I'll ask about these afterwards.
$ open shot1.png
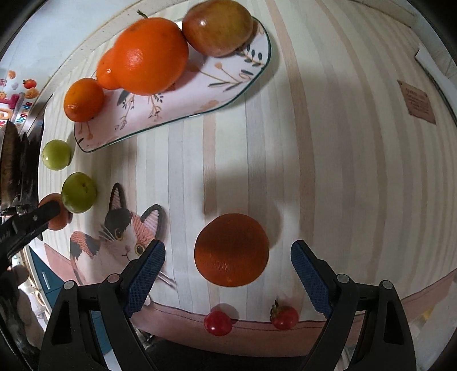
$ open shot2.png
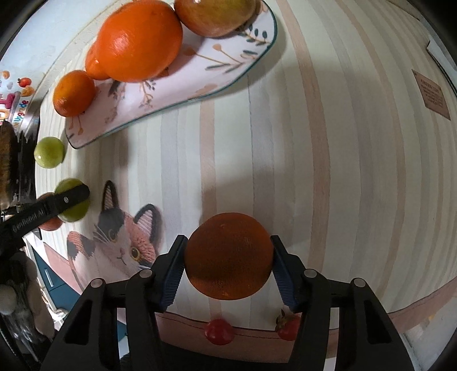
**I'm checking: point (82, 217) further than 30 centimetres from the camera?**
No

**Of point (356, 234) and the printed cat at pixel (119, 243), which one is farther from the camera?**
The printed cat at pixel (119, 243)

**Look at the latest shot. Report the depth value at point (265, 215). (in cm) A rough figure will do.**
About 13 centimetres

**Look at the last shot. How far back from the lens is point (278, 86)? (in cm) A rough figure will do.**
About 12 centimetres

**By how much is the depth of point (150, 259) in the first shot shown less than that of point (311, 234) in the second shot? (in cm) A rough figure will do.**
3 centimetres

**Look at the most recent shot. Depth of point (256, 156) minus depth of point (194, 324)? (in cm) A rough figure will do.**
About -3 centimetres

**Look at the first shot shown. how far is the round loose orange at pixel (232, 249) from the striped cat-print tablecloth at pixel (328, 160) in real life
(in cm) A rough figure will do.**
About 11 centimetres

